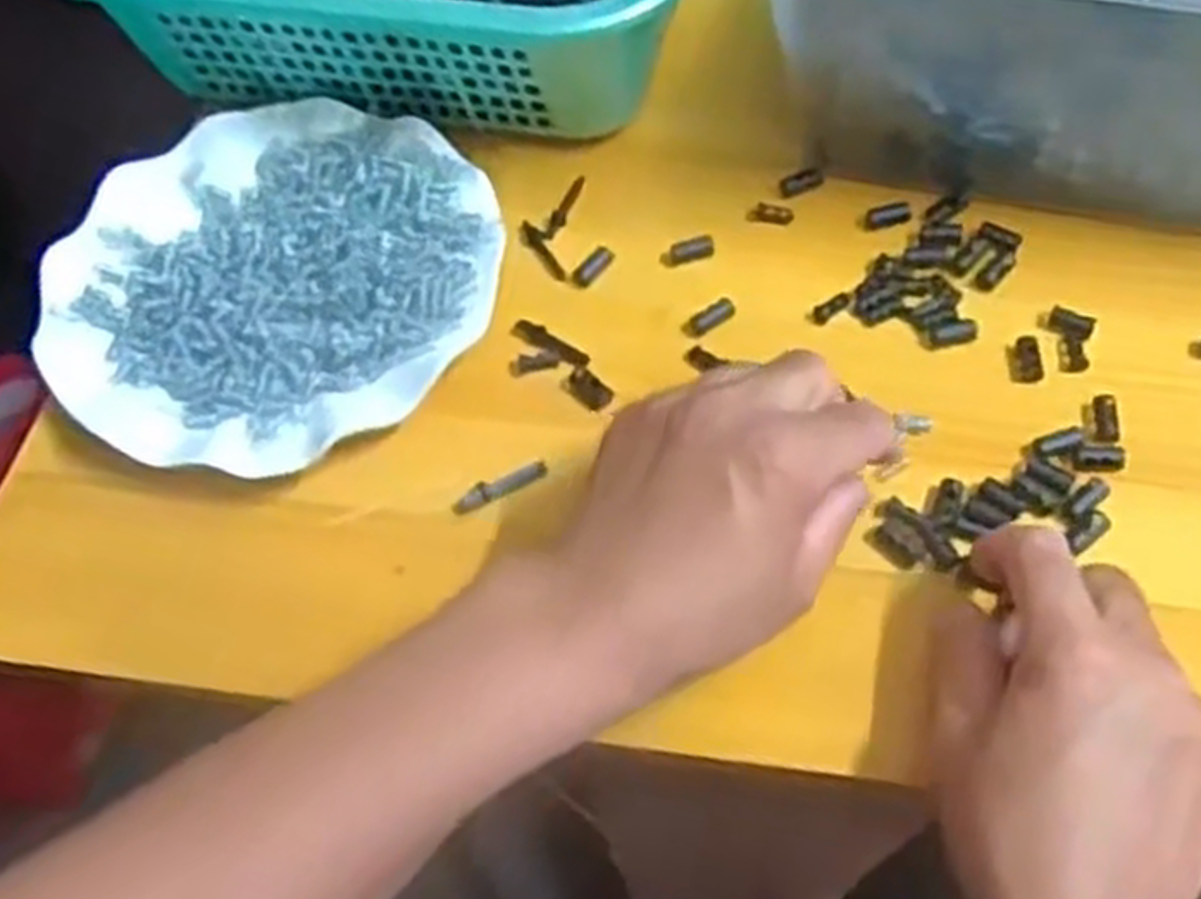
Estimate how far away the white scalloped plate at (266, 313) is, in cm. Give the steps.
Edge pixels: (38, 289), (499, 289)
True size: about 19.3 cm
Size in pixels = 499 - 38 = 461 px
Focal length: about 1280 px
Depth = focal length * true size / size in pixels = 1280 * 19.3 / 461 = 53.6 cm
